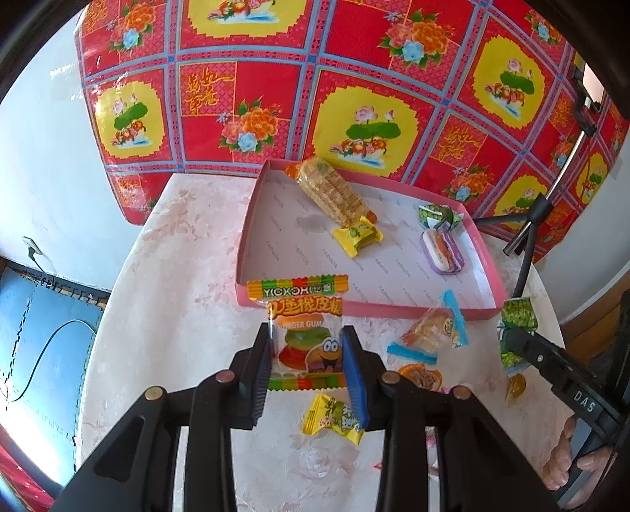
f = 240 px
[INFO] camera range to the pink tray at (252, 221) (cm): 25
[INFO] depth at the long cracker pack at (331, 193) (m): 0.27
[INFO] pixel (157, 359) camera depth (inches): 6
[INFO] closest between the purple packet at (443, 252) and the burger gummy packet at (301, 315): burger gummy packet
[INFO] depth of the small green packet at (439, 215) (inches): 11
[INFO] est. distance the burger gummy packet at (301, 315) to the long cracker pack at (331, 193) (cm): 19
